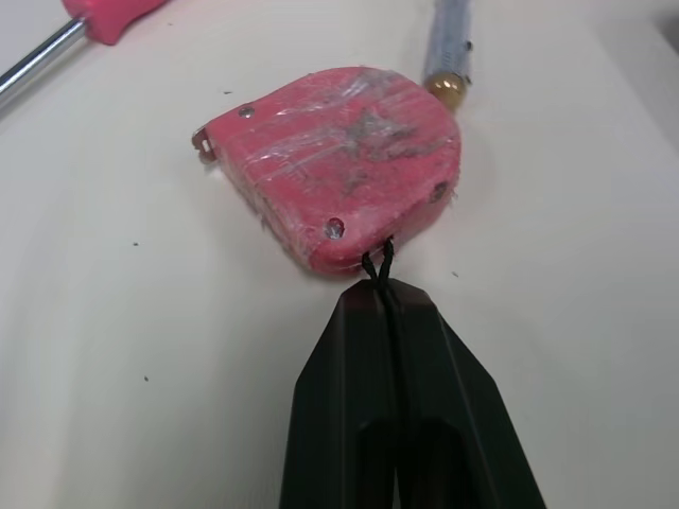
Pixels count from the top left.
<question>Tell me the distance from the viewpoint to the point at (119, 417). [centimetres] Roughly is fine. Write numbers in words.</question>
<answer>nine centimetres</answer>
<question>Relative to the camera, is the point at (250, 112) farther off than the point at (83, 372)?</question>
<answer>yep</answer>
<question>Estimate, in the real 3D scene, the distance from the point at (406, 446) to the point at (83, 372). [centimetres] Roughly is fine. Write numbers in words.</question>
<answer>seven centimetres</answer>
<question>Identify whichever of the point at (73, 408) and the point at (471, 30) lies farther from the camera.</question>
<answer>the point at (471, 30)</answer>
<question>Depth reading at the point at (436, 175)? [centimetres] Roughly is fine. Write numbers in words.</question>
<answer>ten centimetres</answer>
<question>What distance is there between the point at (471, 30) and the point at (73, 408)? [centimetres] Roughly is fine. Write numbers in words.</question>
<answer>sixteen centimetres</answer>
